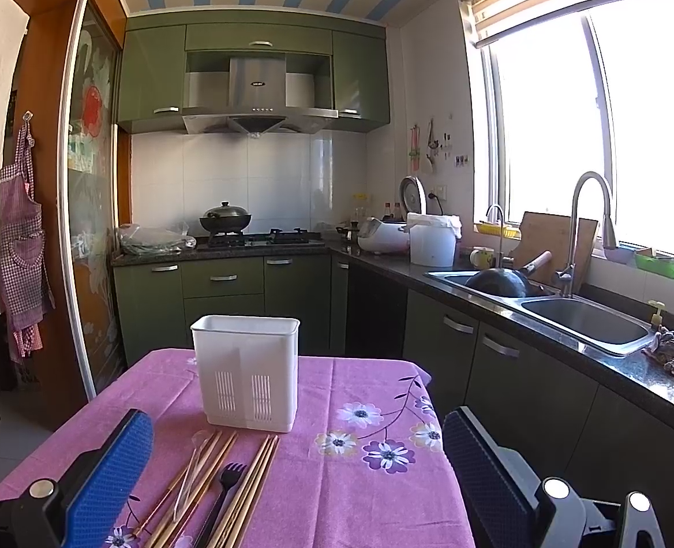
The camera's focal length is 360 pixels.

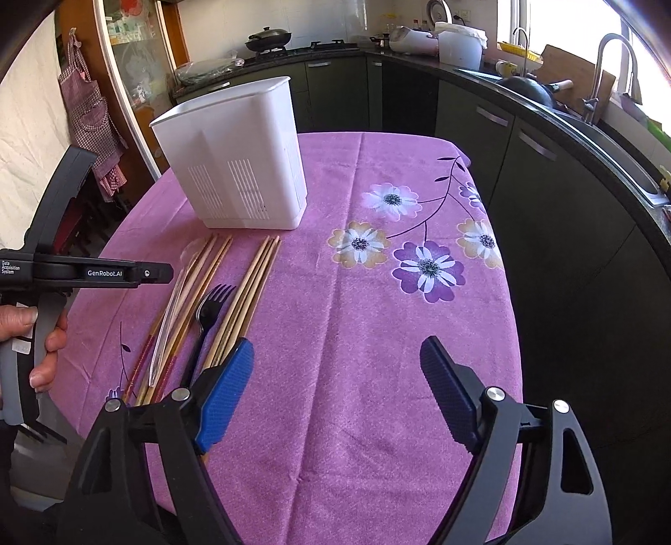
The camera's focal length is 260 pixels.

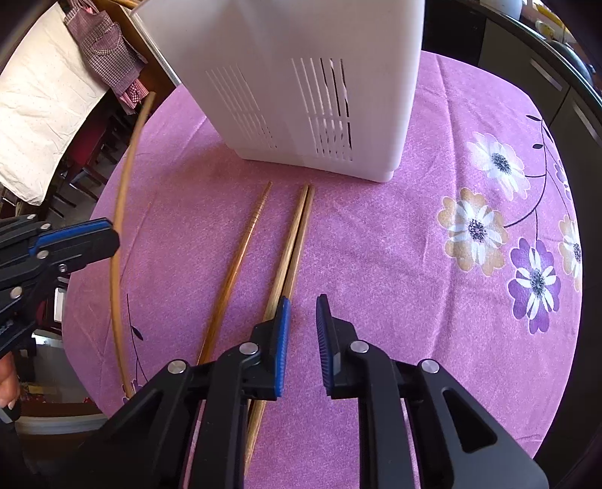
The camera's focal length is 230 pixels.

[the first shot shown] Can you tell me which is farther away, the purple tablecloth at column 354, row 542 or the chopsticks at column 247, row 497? the chopsticks
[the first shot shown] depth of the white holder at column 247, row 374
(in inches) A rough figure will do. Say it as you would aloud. eighteen inches
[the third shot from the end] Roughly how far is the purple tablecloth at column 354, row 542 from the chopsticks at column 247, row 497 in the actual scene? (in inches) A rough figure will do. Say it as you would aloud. five inches
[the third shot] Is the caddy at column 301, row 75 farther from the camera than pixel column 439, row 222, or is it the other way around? pixel column 439, row 222
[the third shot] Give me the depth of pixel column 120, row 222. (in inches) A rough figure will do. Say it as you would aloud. four inches
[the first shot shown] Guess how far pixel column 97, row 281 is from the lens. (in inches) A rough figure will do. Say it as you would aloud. sixty inches
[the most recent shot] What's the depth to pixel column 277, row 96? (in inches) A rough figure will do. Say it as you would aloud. four inches
